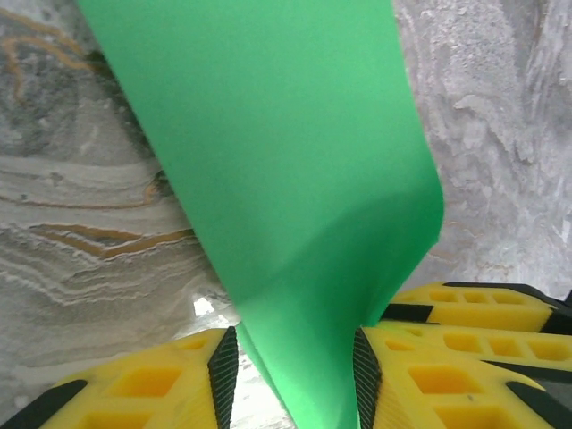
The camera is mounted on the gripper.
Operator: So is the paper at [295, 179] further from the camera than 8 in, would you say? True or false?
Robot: false
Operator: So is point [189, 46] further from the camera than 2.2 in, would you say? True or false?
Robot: true
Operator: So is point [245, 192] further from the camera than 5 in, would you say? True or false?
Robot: false
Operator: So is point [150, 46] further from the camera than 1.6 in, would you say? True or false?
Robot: true
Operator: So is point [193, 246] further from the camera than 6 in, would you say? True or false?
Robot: false
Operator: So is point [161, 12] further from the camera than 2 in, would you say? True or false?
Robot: true
